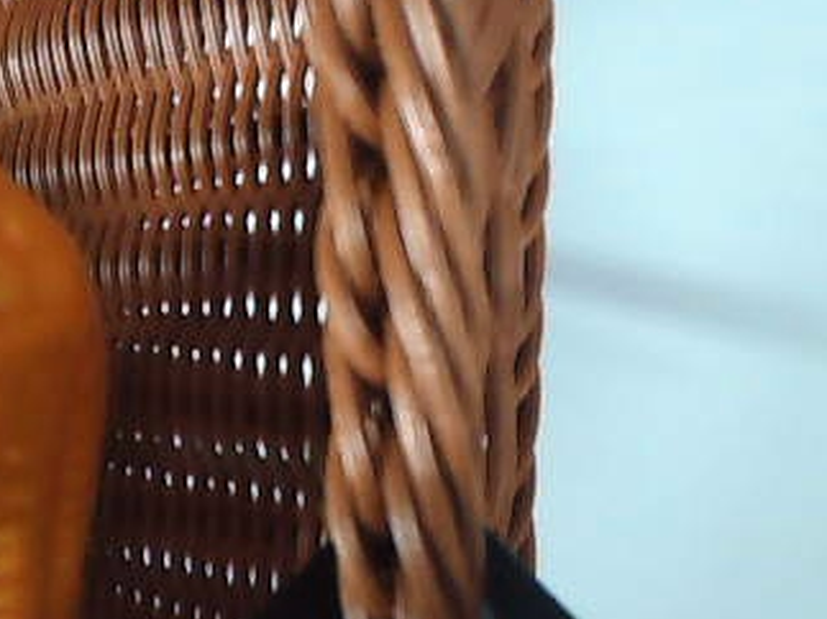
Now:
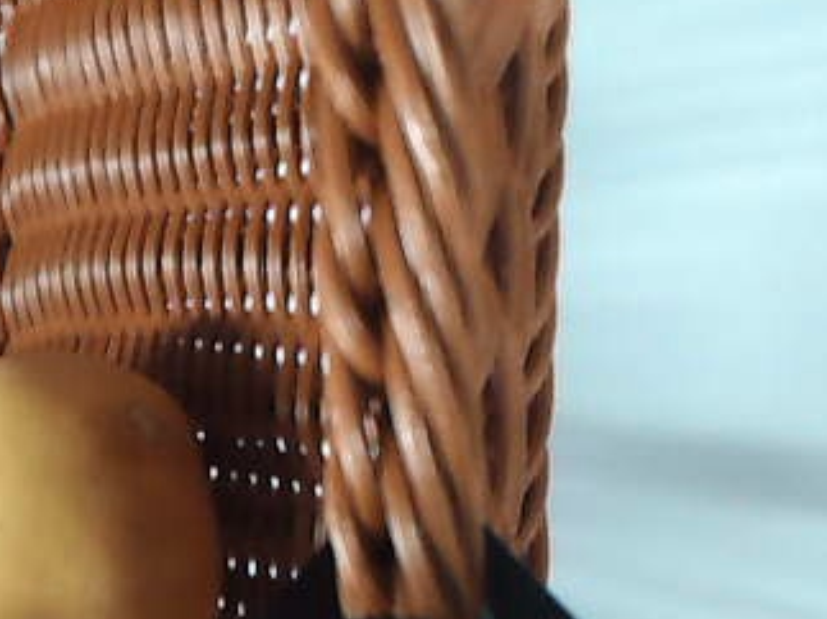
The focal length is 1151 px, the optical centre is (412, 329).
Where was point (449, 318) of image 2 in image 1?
moved
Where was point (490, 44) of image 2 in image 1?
moved
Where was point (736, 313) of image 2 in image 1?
out of view
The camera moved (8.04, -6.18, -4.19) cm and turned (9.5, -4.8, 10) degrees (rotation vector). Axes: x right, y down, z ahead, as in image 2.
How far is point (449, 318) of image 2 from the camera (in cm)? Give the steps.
Match in image 1: it moved, so can't triangulate
Estimated depth ≈ 10.2 cm
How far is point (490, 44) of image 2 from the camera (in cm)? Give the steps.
Match in image 1: it moved, so can't triangulate
Estimated depth ≈ 10.9 cm
